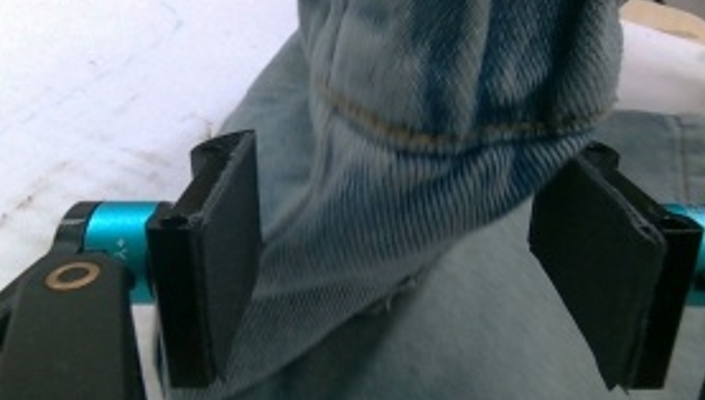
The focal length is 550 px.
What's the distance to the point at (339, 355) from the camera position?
174mm.
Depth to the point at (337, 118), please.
101mm.
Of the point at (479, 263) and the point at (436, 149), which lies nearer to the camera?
The point at (436, 149).
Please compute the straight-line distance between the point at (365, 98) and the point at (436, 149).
18mm.
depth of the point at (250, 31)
324mm.
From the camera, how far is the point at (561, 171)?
98mm.
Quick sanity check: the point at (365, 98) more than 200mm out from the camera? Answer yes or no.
No.
